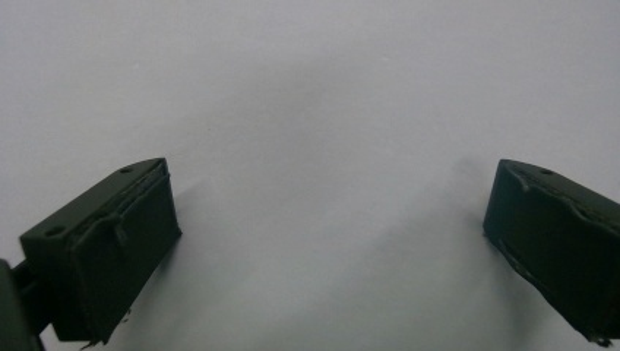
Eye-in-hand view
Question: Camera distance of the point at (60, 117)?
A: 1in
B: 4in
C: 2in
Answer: B

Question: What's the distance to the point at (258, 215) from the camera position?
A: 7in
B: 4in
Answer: B

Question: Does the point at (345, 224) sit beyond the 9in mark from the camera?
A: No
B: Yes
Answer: A

